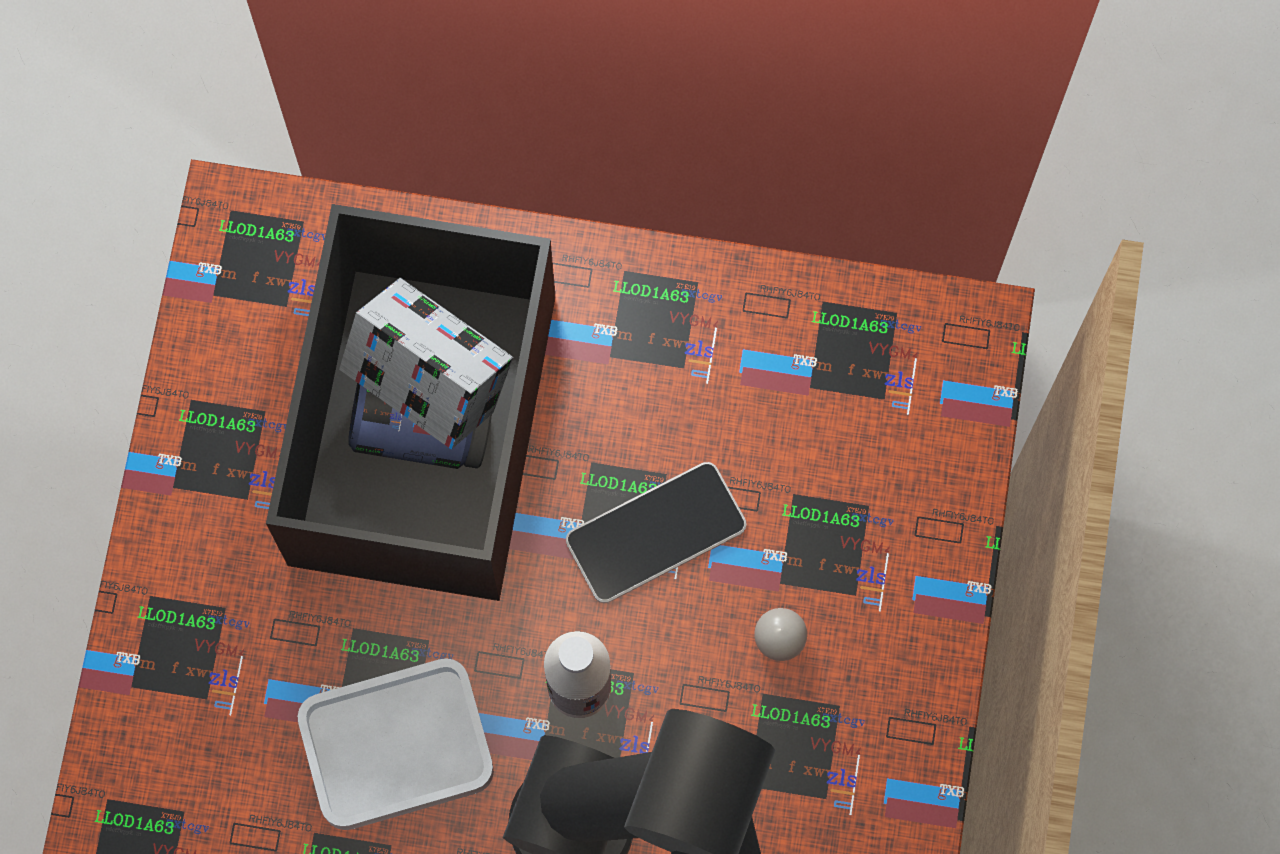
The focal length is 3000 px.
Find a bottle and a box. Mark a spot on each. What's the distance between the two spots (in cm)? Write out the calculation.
Bottle: at (578, 674), depth ≈ 262.3 cm
Box: at (425, 363), depth ≈ 265.7 cm
Difference in the image plane ≈ 30.4 cm
Depth difference = 265.7 - 262.3 = 3.4 cm
Distance = √(difference in the image plane² + depth difference²) = √(30.4² + 3.4²) = 30.6 cm
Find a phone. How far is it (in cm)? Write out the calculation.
Position in the image: (655, 532)
Opposite edges: (581, 570), (730, 494)
Size in the image = √((730 - 581)² + (570 - 494)²) = 167 px
Real size ≈ 15.7 cm
Depth = focal length · real size / size in the image = 3000 · 15.7 / 167 = 282.0 cm
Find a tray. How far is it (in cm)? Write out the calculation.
Position in the image: (395, 744)
Opposite edges: (310, 768), (480, 720)
Size in the image = √((480 - 310)² + (768 - 720)²) = 177 px
Real size ≈ 15.9 cm
Depth = focal length · real size / size in the image = 3000 · 15.9 / 177 = 269.5 cm
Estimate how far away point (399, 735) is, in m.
2.75
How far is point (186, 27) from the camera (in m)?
3.78
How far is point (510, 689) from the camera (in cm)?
276.0
